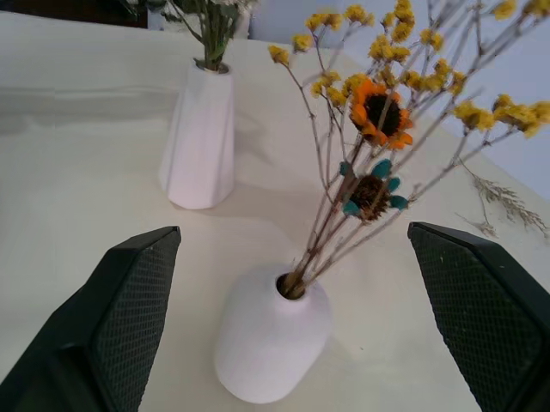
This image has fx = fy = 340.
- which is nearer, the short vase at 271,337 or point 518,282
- point 518,282
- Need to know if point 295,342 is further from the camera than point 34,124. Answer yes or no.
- no
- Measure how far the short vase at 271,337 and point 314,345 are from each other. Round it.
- 1 inch
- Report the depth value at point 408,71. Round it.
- 7 inches
